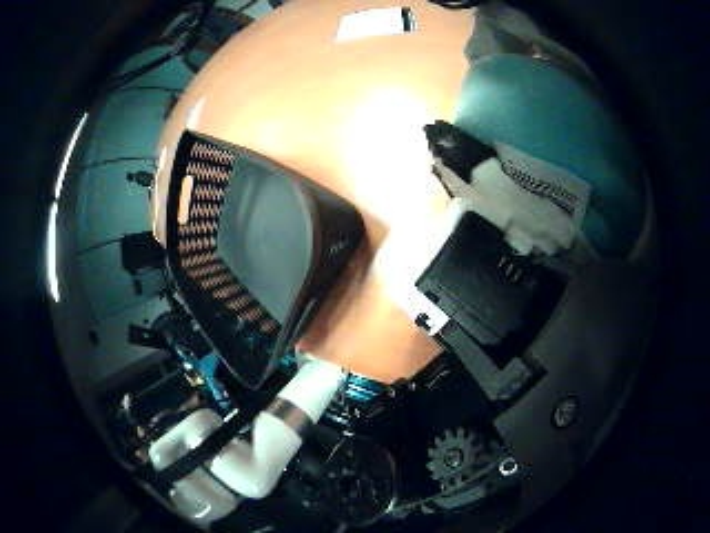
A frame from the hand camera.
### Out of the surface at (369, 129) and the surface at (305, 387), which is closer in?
The surface at (369, 129)

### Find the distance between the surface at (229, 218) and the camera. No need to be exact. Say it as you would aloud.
Thirty-two centimetres

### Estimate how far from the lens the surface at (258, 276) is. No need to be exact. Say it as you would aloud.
Thirty-two centimetres

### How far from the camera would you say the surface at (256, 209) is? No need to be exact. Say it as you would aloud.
Twenty-eight centimetres

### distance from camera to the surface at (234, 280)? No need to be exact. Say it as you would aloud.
Thirty-four centimetres

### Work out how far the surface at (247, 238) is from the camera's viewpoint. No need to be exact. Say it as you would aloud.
Thirty-one centimetres

